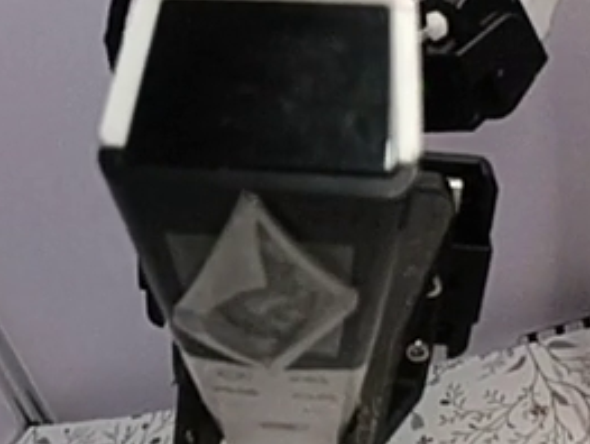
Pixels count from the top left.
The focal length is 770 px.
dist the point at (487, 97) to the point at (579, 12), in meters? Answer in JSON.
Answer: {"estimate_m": 0.434}
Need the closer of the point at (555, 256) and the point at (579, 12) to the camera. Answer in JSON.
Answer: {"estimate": "point at (579, 12)"}
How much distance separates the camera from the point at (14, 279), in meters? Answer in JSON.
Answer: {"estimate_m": 0.907}
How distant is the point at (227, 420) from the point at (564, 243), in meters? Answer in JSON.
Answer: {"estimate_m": 0.674}
